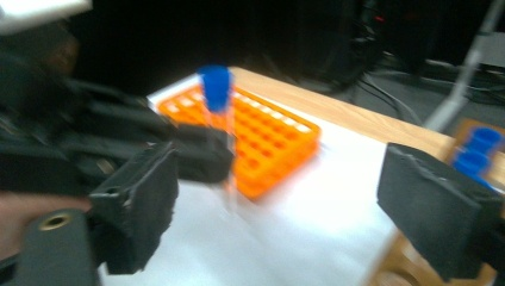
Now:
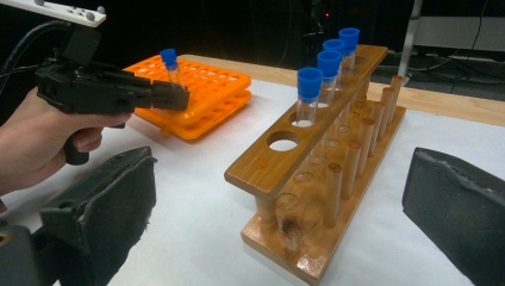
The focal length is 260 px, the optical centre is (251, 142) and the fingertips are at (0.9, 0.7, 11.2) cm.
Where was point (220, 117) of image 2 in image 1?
[285, 173]
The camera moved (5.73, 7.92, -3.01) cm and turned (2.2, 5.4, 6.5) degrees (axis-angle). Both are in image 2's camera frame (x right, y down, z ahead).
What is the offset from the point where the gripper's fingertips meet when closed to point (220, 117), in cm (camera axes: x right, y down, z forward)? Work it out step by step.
Match in image 1: (285, 173)
Lens distortion: small
Without the rotation = (285, 173) rotated by (-2.2, -5.4, -6.5) degrees = (264, 180)
Shift in y = 180 - 117 = 63 px
Pixels from centre = 180 - 142 = 38 px
Depth = (focal length * move down - pixels from centre * move ahead) / shift = (260 * 7.92 - 38 * (-3.01)) / 63 = (2059.2 - (-114.38)) / 63 = 2173.58 / 63 = 34.5 cm
Right of the camera = (x - centre x) * depth / focal length = (220 - 251) * 34.5 / 260 = -4.1 cm
Down from the camera = (y - centre y) * depth / focal length = (117 - 142) * 34.5 / 260 = -3.3 cm
Offset = (right, down, depth) - fingertips = (-4.1, -3.3, 34.5) - (0.9, 0.7, 11.2) = (-5.0, -4.0, 23.3) cm
If I closed now, would that point be between the fingertips? no
